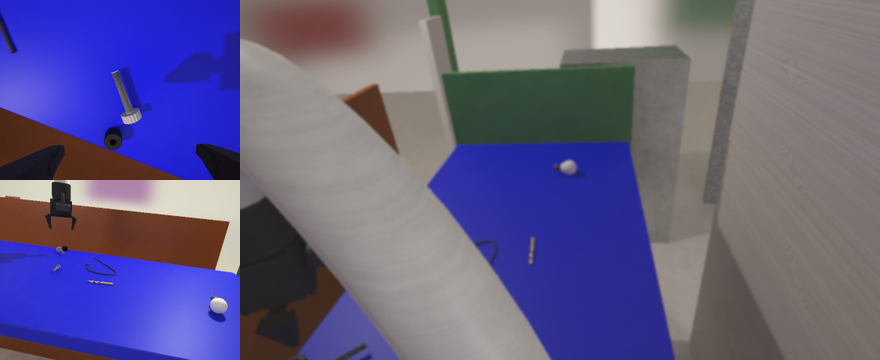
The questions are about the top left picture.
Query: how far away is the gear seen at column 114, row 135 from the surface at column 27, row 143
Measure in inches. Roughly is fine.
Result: Looks like 15 inches.
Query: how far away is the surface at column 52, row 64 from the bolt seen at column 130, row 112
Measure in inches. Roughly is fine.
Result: Looks like 4 inches.
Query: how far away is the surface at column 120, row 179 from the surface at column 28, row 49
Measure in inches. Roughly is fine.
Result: Looks like 17 inches.
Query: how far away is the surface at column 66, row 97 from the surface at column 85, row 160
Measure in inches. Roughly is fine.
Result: Looks like 14 inches.
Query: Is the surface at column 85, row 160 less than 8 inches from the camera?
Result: No
